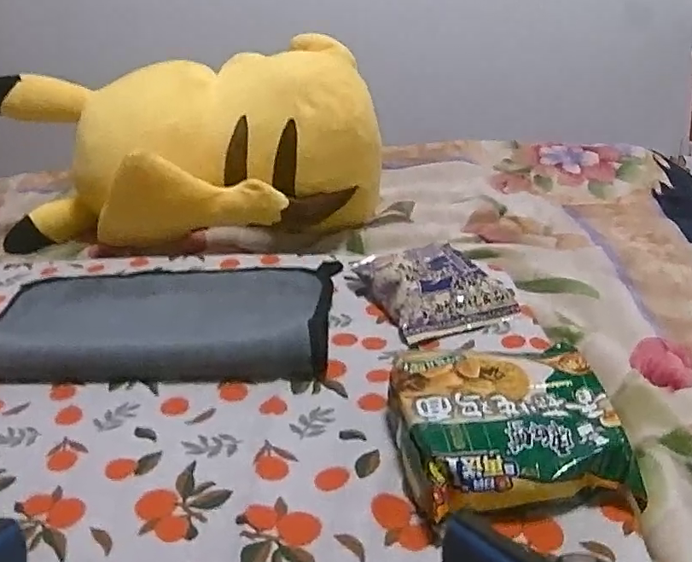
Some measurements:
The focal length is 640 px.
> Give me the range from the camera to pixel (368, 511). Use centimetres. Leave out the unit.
33
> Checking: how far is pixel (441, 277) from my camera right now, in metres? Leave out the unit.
0.55
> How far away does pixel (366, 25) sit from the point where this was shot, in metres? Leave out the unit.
1.68
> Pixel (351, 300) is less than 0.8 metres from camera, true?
yes
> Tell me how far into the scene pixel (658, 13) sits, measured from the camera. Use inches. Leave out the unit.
64
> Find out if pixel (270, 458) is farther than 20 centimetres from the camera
yes
